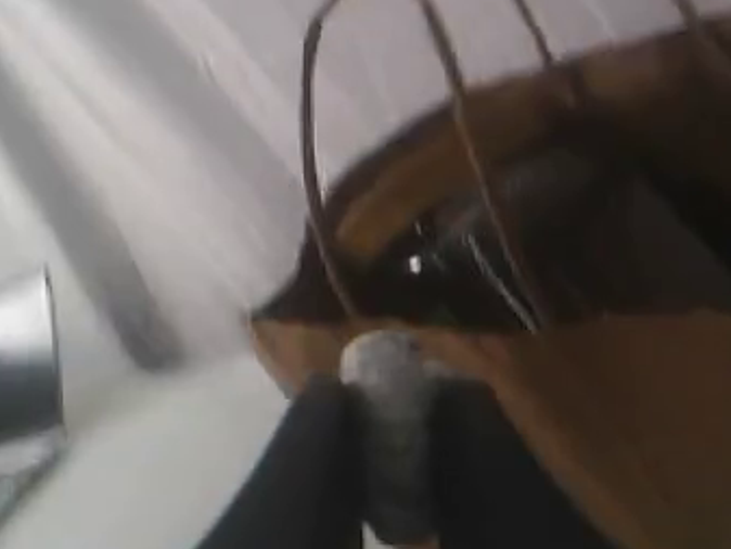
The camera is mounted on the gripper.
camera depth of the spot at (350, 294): 0.361 meters
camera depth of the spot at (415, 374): 0.114 meters
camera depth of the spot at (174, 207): 1.109 meters
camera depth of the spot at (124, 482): 0.984 meters
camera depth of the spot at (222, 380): 1.081 meters
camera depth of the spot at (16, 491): 1.083 meters
